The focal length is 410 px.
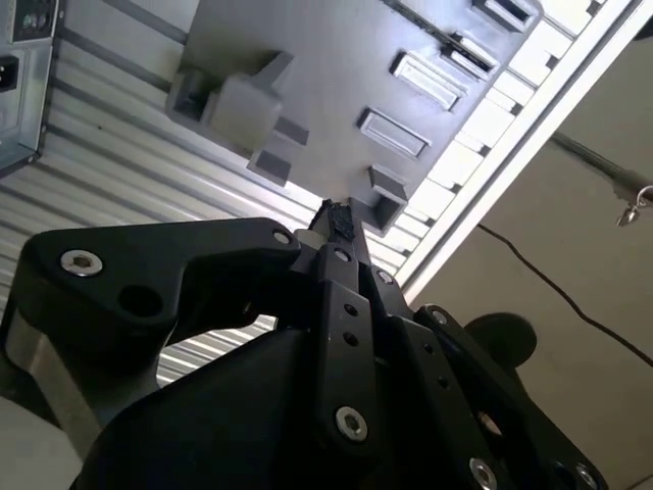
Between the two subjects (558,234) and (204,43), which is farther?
(558,234)

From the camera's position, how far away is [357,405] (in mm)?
67

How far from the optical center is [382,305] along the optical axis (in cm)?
10.8

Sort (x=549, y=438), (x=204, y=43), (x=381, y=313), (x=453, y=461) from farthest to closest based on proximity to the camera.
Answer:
(x=204, y=43) → (x=381, y=313) → (x=549, y=438) → (x=453, y=461)

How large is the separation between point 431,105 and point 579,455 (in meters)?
0.28

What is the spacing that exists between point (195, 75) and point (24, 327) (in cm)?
27.8

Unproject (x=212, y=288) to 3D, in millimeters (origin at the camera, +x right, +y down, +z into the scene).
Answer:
(-26, 10, 93)

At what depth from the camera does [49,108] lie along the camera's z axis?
0.33 m

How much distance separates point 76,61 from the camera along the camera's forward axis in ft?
1.02

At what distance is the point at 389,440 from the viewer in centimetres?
7.4

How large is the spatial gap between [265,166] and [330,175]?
0.06m

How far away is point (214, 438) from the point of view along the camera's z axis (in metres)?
0.06

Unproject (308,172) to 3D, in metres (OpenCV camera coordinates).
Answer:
(-0.014, -0.062, 0.348)

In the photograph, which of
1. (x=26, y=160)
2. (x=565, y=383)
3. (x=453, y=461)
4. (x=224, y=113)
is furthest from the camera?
(x=565, y=383)

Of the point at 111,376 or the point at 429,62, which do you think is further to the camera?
the point at 429,62

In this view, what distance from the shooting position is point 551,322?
60.04 inches

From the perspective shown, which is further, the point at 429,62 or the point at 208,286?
the point at 429,62

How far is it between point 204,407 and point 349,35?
0.29 meters

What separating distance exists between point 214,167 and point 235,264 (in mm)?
281

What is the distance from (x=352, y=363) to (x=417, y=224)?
32.0 cm

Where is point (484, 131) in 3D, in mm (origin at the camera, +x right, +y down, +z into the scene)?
(132, -94, 334)

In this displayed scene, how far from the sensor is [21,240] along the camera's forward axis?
0.40 m

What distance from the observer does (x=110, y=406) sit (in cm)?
6.2
